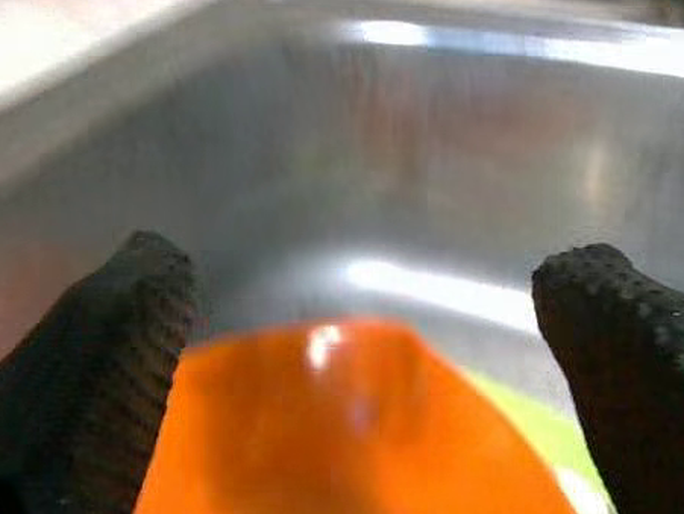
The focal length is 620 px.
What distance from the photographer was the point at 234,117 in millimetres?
300

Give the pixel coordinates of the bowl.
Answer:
[346, 470]

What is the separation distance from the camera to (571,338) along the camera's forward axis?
9.2cm

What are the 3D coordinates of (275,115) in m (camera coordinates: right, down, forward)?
(-0.035, -0.074, 0.313)

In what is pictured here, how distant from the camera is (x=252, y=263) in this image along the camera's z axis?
34.0 centimetres

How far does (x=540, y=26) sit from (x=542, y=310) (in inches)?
9.57

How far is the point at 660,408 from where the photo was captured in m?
0.07

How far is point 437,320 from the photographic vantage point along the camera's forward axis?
36.9cm

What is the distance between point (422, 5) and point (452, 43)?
37 mm

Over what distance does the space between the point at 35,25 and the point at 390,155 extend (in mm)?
210

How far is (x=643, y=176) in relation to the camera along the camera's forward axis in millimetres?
311

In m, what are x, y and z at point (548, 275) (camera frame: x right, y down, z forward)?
(0.033, 0.003, 0.098)

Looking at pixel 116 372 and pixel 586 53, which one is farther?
pixel 586 53

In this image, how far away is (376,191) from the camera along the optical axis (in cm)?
35.1

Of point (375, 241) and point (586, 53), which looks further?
point (375, 241)

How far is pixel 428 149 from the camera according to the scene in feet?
1.10

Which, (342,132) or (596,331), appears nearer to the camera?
(596,331)

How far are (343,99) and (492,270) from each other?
13.7 centimetres
